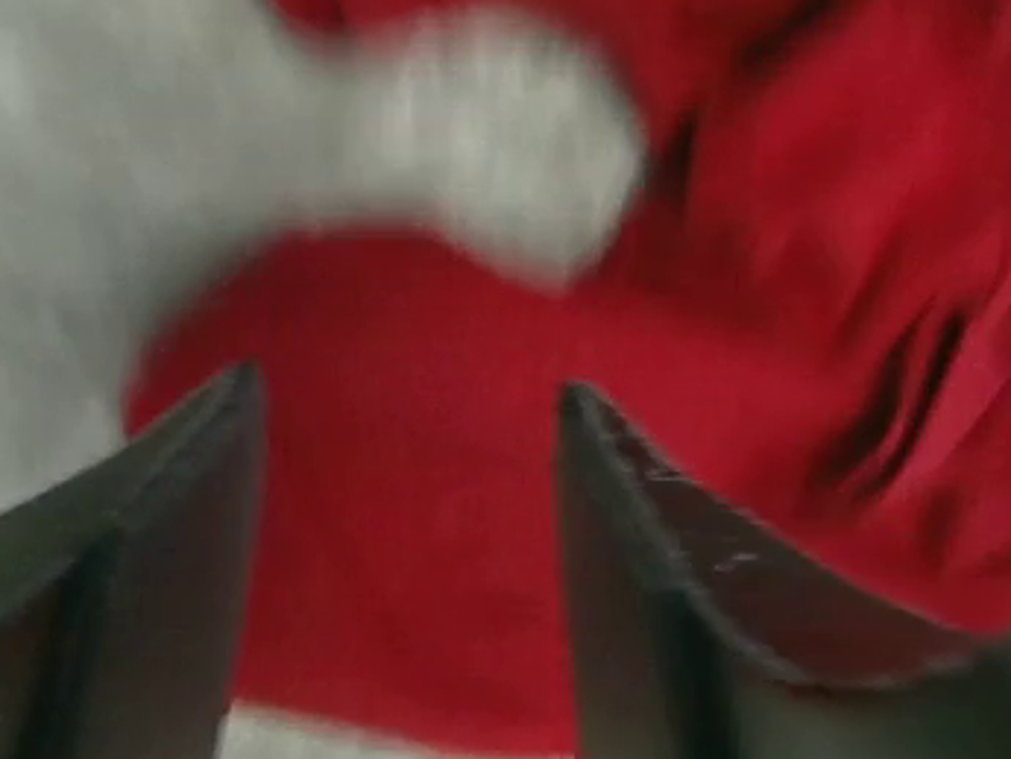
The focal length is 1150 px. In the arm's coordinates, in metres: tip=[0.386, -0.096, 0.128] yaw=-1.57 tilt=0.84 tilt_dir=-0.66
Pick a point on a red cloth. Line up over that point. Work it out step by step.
Red cloth: at (857, 309)
Going straight down, the gripper lands at: (132, 237)
Error right in the picture ~ 0.172 m
Error up in the picture ~ -0.031 m
Picture right, in the arm's axes = (cos(yaw), sin(yaw)) = (cos(-1.57), sin(-1.57)) = (0.001, -1.000)
Picture up, in the arm's axes = (-sin(yaw), cos(yaw)) = (1.000, 0.001)
Move = error right * picture right + error up * picture up = 0.172 * (0.001, -1.000) + (-0.031) * (1.000, 0.001) = (-0.031, -0.172) m
New position = tip + move = (0.386, -0.096) + (-0.031, -0.172) = (0.355, -0.268) m
Distance to move = sqrt((-0.031)**2 + (-0.172)**2) = 0.175 m
Lined up before moving (within 0.02 m)? 0.175 >= 0.02, so no
